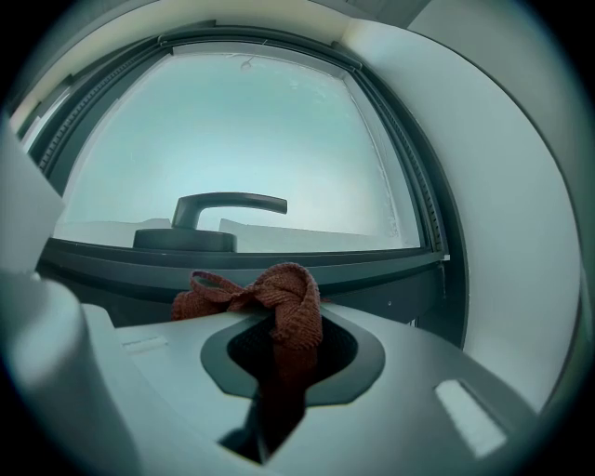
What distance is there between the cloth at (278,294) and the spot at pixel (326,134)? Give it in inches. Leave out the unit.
13.0
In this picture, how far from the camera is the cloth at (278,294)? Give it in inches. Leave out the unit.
3.0
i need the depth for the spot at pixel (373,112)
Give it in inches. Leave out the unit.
12.4
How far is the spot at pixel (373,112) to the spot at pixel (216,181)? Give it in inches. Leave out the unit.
18.6
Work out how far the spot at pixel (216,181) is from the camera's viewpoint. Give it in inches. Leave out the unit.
6.9
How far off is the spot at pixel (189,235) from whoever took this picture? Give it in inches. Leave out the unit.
4.6
